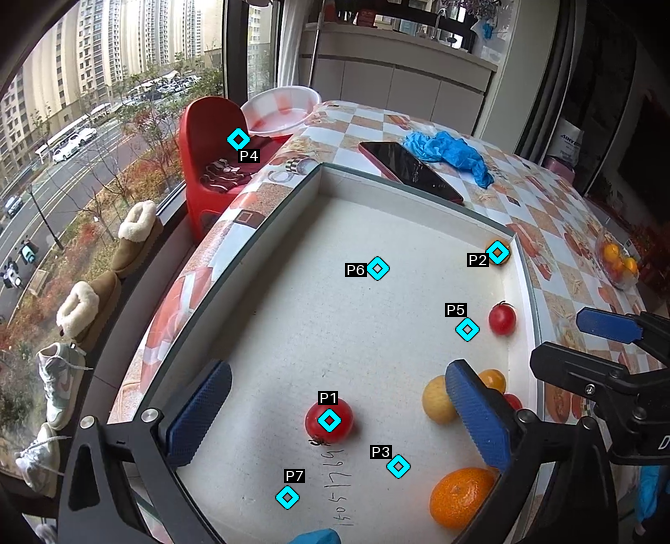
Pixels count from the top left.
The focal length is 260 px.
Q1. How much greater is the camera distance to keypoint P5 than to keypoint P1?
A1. Approximately 0.067 m

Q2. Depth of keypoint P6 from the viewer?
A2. Approximately 0.199 m

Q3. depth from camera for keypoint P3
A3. Approximately 0.114 m

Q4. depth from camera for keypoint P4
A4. Approximately 0.789 m

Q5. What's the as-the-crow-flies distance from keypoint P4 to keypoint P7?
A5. Approximately 1.009 m

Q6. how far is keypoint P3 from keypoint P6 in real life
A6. Approximately 0.142 m

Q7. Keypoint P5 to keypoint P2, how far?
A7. Approximately 0.092 m

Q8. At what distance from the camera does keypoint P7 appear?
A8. Approximately 0.098 m

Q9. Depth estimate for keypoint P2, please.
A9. Approximately 0.210 m

